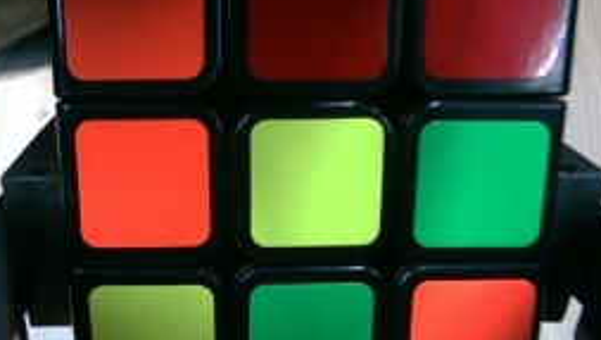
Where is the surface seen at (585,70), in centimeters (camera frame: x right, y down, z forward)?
(10.2, -3.6, 19.5)

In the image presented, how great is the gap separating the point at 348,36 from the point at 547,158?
3.1 centimetres

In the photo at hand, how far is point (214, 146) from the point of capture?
0.066 m

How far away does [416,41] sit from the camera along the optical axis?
0.066 meters

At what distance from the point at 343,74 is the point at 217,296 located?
0.035 meters

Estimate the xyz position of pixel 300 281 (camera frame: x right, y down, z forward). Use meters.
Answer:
(0.000, 0.015, 0.073)

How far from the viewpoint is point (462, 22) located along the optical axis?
6.6 cm

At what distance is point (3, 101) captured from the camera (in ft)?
0.608

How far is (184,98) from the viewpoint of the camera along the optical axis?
6.5 cm

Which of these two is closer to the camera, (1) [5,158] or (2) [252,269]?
(2) [252,269]

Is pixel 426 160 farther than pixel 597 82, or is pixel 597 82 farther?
pixel 597 82

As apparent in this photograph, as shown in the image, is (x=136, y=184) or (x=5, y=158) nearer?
(x=136, y=184)

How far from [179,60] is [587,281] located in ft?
0.214

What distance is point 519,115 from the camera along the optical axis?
70mm

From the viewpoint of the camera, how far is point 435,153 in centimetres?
6.9

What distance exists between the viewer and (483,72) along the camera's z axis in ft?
0.224

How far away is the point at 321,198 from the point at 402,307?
20 millimetres

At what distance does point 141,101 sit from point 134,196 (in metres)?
0.013

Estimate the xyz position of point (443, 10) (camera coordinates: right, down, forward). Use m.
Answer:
(0.018, -0.020, 0.065)

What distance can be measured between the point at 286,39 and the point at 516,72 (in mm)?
30

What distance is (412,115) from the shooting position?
6.9 cm
